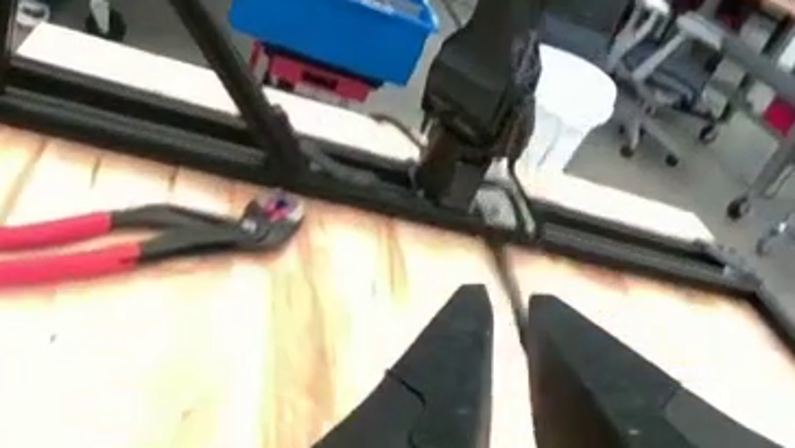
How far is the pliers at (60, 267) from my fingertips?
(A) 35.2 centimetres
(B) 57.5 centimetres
A

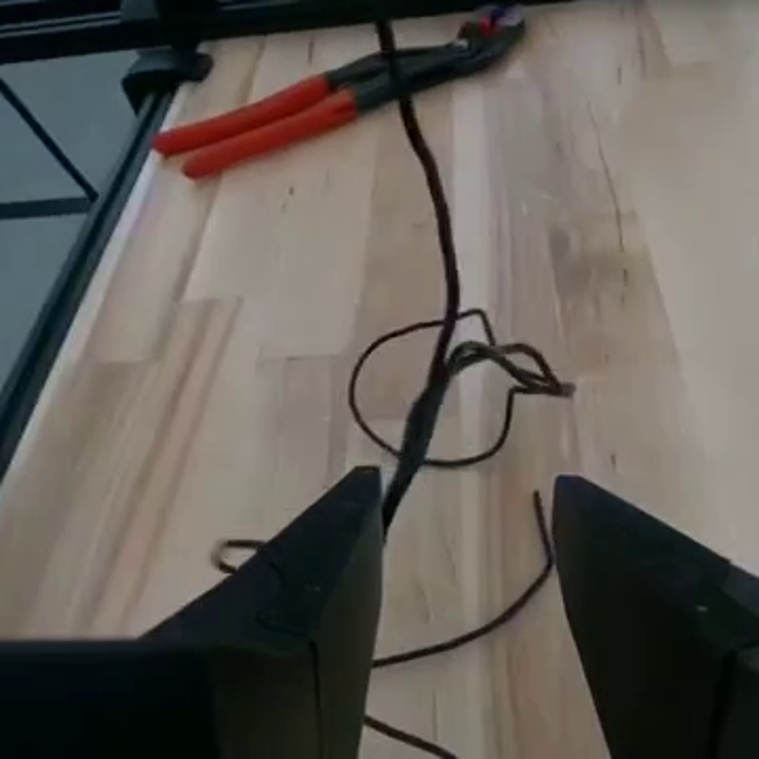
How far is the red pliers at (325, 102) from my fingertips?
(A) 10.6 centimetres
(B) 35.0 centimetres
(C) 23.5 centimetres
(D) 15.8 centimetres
B

